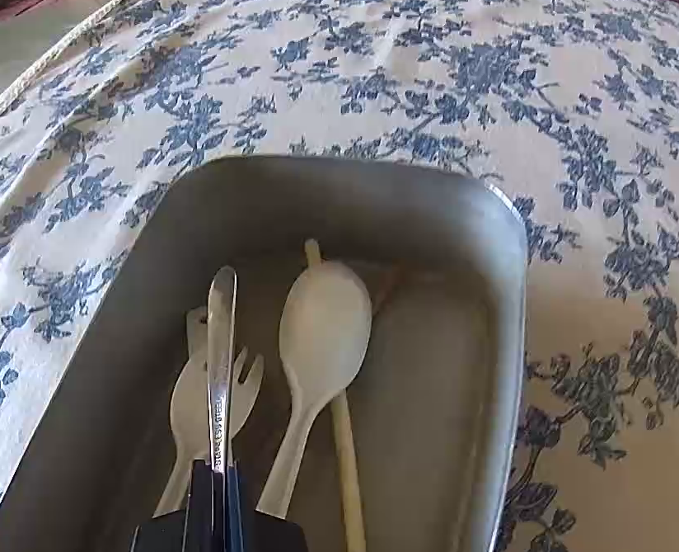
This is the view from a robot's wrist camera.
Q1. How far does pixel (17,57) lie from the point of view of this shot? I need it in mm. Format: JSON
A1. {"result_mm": 478}

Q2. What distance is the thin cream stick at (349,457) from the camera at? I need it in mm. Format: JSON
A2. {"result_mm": 154}

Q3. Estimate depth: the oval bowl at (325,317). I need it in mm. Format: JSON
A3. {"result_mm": 172}

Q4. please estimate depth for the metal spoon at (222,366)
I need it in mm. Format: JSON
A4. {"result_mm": 140}

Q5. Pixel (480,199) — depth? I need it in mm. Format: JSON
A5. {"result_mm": 162}

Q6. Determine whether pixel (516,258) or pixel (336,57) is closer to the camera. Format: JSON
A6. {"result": "pixel (516,258)"}

